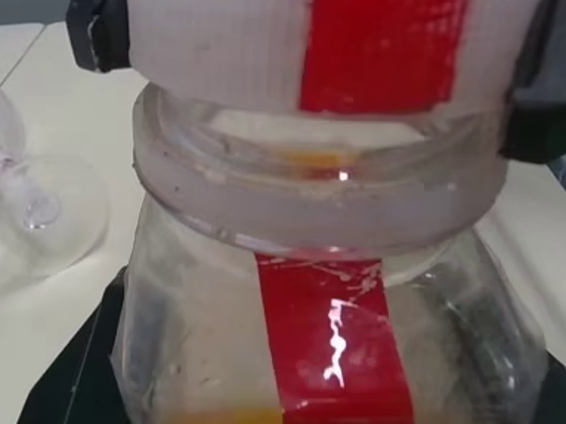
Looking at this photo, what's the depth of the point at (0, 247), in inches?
Close to 12.3 inches.
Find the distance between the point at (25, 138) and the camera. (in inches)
It's about 16.0 inches away.
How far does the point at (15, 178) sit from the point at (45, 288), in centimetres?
7.8 centimetres
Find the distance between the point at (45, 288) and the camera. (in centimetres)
Looks like 29.0 centimetres.
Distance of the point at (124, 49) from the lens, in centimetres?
6.3 centimetres or so.
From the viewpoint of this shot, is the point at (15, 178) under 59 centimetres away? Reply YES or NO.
YES
